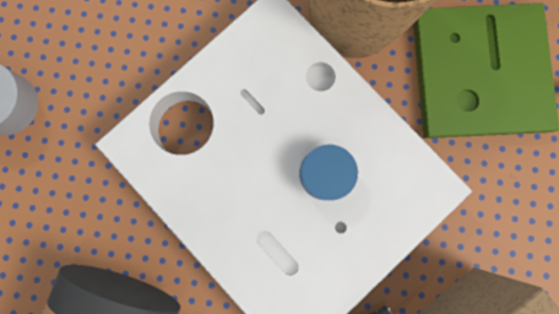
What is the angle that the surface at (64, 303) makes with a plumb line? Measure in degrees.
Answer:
56 degrees.
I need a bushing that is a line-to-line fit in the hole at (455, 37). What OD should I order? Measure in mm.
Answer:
6 millimeters.
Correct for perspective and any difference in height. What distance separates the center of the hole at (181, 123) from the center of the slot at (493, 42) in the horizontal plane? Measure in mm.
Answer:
174 millimeters.
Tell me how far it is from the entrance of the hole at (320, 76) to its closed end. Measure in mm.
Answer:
9 millimeters.
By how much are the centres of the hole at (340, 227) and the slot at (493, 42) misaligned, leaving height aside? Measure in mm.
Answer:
133 millimeters.
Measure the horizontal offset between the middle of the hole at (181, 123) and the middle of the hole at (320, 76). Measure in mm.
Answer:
75 millimeters.
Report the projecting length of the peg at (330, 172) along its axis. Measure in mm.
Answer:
17 millimeters.
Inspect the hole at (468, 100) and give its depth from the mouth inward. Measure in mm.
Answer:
4 millimeters.
